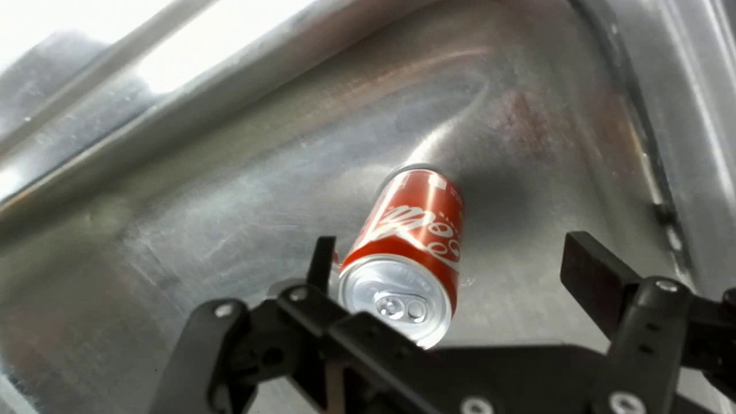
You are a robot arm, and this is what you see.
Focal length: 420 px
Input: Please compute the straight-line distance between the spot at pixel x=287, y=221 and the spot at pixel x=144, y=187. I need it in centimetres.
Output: 11.2 centimetres.
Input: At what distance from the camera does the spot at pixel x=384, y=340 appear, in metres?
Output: 0.088 metres.
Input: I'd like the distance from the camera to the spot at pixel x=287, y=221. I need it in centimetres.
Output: 31.1 centimetres.
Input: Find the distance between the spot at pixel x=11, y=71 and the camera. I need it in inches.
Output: 6.1 inches.
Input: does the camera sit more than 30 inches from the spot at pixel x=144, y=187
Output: No.
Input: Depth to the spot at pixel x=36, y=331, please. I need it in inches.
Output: 10.8 inches.
